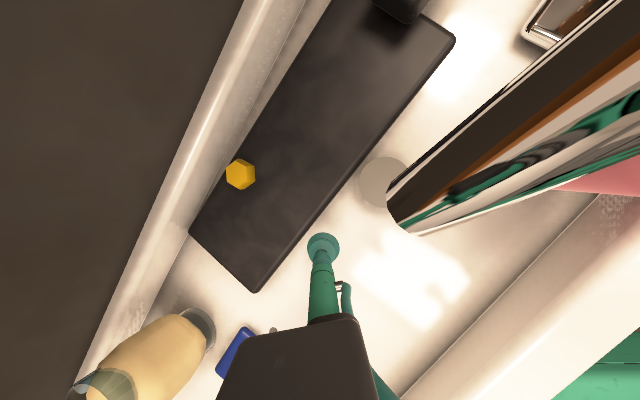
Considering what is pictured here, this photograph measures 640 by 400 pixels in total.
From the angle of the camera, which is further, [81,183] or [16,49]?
[81,183]

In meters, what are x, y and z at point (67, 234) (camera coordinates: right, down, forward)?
(-0.219, 0.030, 0.196)

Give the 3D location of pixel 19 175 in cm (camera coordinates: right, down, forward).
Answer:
(-19.6, -1.6, 14.8)

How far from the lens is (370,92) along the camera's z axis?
22.9 cm

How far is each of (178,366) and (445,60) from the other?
1.428ft

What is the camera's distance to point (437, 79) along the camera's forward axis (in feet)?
0.75

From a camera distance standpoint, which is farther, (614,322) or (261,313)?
(261,313)

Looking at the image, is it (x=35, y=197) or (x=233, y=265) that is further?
(x=233, y=265)

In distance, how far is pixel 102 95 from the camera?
0.525 ft

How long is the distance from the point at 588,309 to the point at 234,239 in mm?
332

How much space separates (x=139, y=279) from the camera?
287 millimetres

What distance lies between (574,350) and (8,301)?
45.5 cm

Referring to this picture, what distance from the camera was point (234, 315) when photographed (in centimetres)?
32.1

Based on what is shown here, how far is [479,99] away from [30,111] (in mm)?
344

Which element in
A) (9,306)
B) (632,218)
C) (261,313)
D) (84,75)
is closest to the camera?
(84,75)

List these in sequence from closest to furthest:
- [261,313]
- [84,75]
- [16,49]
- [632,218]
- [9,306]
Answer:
[16,49], [84,75], [632,218], [9,306], [261,313]

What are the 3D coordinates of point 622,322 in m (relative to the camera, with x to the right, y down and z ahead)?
(0.219, 0.089, 0.164)

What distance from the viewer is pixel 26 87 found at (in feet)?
0.42

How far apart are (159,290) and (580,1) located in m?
0.57

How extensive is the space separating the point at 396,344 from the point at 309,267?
5.36 inches

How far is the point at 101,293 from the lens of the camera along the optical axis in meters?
0.27

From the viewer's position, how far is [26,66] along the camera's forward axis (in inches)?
4.88

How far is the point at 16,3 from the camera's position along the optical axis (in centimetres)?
11.0
